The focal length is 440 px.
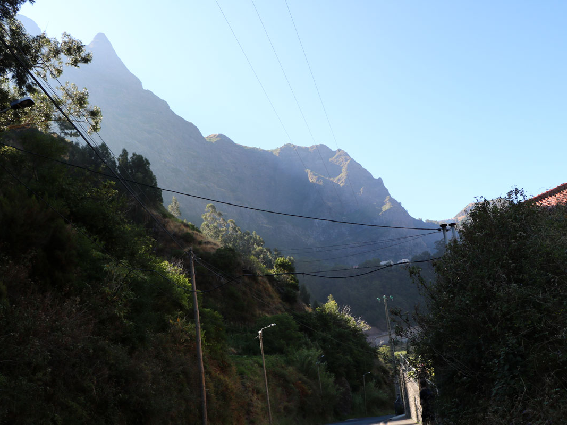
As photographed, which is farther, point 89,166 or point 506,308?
point 89,166

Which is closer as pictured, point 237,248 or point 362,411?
point 362,411

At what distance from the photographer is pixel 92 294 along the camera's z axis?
63.5 feet

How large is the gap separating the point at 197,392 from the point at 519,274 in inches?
754

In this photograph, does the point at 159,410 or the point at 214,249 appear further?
the point at 214,249

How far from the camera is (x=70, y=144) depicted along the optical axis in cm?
5233

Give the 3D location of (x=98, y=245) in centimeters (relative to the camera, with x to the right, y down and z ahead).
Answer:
(-954, 169, 2258)

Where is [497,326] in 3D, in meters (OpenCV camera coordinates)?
(4.83, 2.59, 9.83)

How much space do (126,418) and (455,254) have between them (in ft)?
44.9

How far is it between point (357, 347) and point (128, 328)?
5376 centimetres

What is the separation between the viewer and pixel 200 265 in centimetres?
5047

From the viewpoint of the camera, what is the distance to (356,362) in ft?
222

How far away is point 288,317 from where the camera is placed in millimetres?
53684

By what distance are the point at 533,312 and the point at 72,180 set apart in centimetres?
2335

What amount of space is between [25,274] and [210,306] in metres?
31.7

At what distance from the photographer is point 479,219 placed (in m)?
12.8

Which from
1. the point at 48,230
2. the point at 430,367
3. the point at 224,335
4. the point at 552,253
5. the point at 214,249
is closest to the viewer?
the point at 552,253

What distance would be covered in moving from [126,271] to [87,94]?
11.5 meters

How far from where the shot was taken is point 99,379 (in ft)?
52.8

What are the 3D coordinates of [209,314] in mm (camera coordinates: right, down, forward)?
(-5568, 7620, 32694)

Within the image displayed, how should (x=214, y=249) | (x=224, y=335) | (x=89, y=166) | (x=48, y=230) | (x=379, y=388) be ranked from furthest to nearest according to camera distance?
(x=379, y=388) > (x=214, y=249) > (x=89, y=166) > (x=224, y=335) > (x=48, y=230)

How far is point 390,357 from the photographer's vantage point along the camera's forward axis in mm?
67326

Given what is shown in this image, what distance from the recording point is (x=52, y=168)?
77.3 feet
